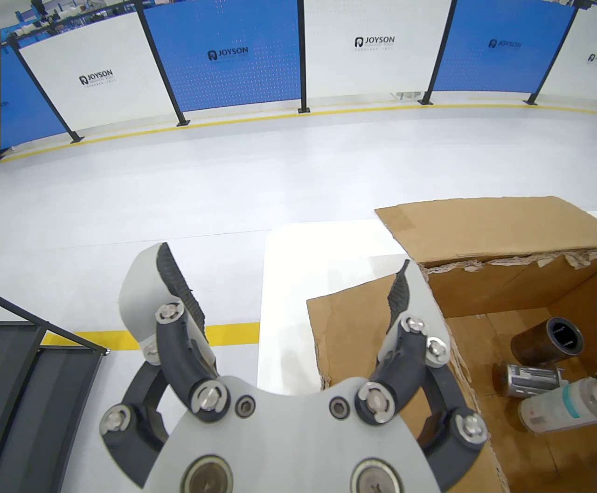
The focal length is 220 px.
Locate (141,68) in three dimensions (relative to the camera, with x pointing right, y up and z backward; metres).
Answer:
(-1.501, 1.859, -2.110)

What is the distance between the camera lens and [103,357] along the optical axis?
0.968 m

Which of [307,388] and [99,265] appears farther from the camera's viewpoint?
[99,265]

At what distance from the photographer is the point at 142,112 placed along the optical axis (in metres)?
2.429

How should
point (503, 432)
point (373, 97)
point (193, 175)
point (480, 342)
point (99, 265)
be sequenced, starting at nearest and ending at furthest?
1. point (503, 432)
2. point (480, 342)
3. point (99, 265)
4. point (193, 175)
5. point (373, 97)

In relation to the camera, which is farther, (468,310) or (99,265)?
(99,265)

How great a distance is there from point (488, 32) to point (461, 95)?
653mm

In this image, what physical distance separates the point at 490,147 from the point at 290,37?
7.047 ft

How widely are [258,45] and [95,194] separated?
6.694 ft

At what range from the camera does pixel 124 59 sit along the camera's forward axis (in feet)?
6.673

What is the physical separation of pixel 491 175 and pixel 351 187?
1.151 meters

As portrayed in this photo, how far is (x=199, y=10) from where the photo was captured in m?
1.827

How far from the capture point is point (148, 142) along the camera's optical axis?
2.283 metres

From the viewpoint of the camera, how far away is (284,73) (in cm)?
228.0

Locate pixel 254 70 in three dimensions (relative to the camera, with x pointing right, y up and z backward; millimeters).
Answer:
(-366, 1880, -2238)

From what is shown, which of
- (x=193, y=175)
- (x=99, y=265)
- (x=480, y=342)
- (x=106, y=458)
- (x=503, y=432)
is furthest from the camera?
(x=193, y=175)

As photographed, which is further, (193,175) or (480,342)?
(193,175)

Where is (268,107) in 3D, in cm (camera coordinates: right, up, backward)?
(-24.0, 167.0, -252.9)

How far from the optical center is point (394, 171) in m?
1.738

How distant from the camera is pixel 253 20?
1.925 m

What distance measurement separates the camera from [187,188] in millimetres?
1726

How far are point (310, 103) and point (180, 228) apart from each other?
2.128 metres

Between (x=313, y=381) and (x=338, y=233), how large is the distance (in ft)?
0.916
